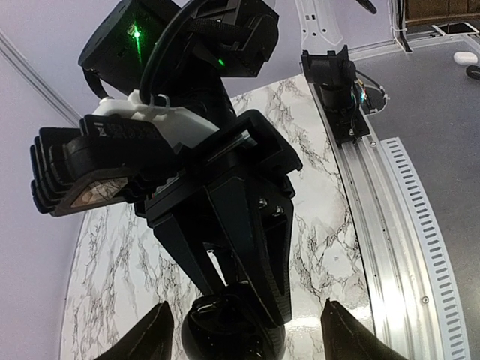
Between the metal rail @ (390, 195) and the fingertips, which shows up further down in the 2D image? the fingertips
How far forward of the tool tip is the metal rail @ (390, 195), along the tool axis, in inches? roughly 9.9 in
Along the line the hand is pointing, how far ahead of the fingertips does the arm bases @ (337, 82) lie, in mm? roughly 358 mm
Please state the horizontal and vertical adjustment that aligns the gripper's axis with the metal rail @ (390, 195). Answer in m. right 0.226 m, down 0.073 m
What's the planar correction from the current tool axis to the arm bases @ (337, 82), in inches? right 6.1 in, up 3.3 in
